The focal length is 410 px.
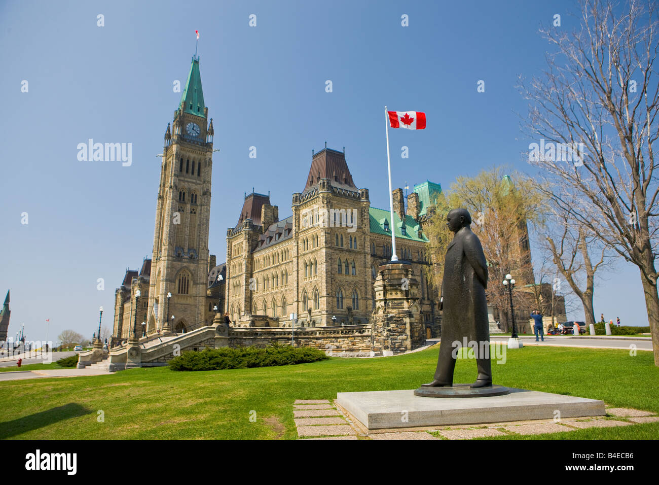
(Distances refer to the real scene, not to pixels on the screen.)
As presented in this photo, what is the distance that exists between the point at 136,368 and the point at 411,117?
73.7 feet

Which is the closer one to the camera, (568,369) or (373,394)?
(373,394)

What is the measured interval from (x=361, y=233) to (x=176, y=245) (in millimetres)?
36143

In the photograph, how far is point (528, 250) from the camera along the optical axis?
3516 cm

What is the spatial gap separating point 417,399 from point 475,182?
102ft

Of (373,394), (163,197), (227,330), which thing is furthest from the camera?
(163,197)

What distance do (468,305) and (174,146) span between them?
77.6 m

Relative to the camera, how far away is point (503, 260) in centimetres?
3138

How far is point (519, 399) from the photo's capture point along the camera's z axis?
20.9ft

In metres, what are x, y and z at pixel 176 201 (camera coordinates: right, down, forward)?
(-27.67, -7.39, 74.31)

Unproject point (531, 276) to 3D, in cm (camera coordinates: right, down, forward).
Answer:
(1787, 303, 3631)

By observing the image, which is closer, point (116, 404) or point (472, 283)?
point (472, 283)

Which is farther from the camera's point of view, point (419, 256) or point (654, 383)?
point (419, 256)

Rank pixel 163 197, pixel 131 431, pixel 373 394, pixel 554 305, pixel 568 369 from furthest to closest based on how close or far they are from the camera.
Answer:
pixel 163 197
pixel 554 305
pixel 568 369
pixel 373 394
pixel 131 431

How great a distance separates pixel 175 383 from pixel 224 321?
57.9 feet

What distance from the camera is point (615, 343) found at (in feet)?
70.1

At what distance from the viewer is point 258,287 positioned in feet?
213

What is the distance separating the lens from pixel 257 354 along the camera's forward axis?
2172 cm

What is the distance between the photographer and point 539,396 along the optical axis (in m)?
6.62

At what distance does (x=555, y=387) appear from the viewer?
8984 mm

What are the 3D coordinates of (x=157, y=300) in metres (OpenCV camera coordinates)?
(-29.24, 9.78, 69.75)

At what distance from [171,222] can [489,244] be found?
5735 cm

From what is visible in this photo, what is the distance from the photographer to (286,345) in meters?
26.2
